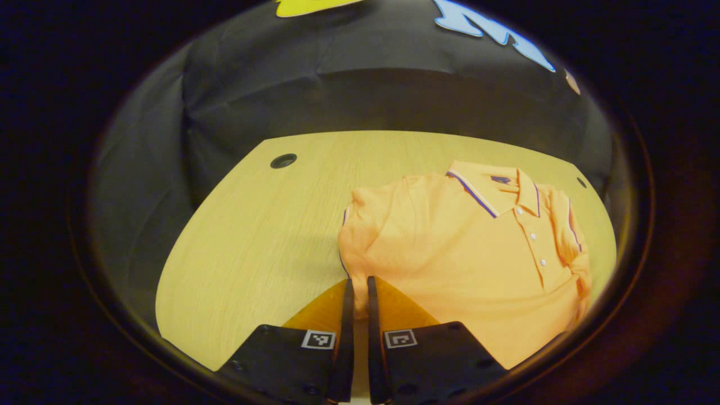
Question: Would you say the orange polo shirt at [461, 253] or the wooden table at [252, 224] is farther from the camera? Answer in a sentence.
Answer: In this photo, of the orange polo shirt at [461, 253] and the wooden table at [252, 224], the more distant one is the wooden table.

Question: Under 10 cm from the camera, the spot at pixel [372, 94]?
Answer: no

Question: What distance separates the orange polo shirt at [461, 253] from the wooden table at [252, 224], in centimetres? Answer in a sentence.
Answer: Measured point to point, the orange polo shirt at [461, 253] and the wooden table at [252, 224] are 26.2 cm apart.

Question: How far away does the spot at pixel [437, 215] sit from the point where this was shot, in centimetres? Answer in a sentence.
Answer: Along the camera's viewing axis, the spot at pixel [437, 215] is 19.5 cm out.

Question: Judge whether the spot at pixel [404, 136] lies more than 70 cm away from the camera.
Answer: no

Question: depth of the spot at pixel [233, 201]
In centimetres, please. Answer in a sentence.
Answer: The spot at pixel [233, 201] lies at roughly 25.1 cm from the camera.

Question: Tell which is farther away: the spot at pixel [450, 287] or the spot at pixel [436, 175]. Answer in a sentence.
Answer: Between the spot at pixel [450, 287] and the spot at pixel [436, 175], the one lying at greater depth is the spot at pixel [436, 175].

